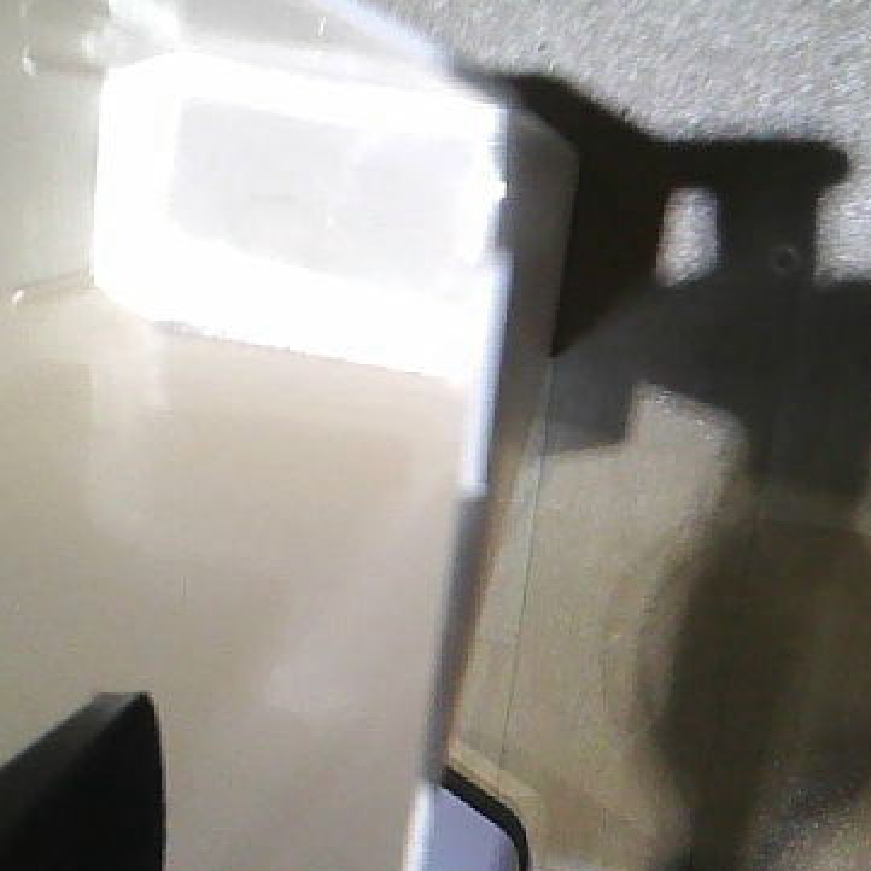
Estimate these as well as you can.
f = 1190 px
Give me the side offset to the white trash bin seen at (x=182, y=568), measured from the fingertips. -> 0.113 metres left
How much more forward travel do the fingers need to be level with the white trash bin seen at (x=182, y=568)? -> 0.242 metres
